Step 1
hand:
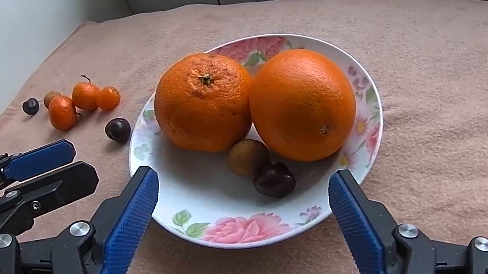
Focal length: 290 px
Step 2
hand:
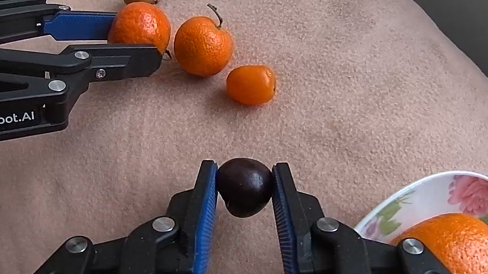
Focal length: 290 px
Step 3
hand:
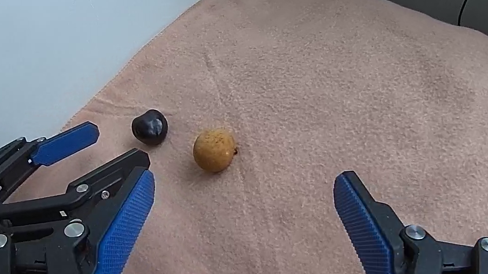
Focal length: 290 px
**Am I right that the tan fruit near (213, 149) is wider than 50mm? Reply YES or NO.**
NO

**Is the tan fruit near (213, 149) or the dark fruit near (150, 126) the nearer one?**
The tan fruit

